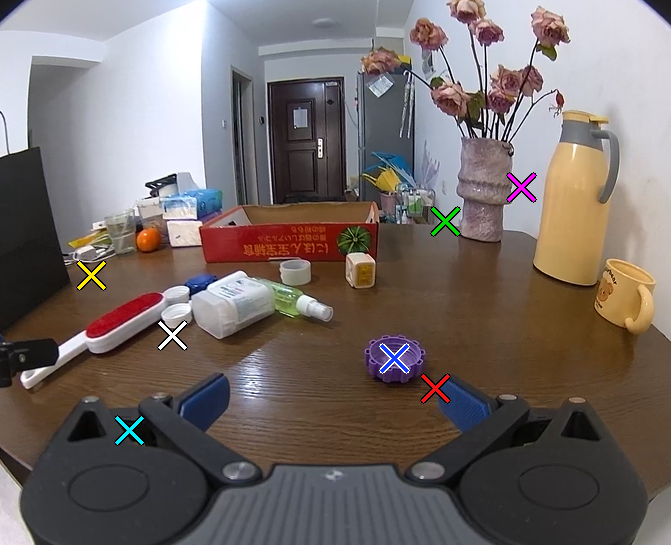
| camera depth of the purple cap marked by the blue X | 28 centimetres |
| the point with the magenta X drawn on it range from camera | 94 centimetres |
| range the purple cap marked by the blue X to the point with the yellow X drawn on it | 68 centimetres |
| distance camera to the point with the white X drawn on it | 35 centimetres |
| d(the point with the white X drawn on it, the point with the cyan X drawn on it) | 31 centimetres |
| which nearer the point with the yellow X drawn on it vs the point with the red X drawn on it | the point with the red X drawn on it |
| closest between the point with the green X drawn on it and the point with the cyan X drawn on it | the point with the cyan X drawn on it |
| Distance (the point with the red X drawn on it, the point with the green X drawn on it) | 186 centimetres |
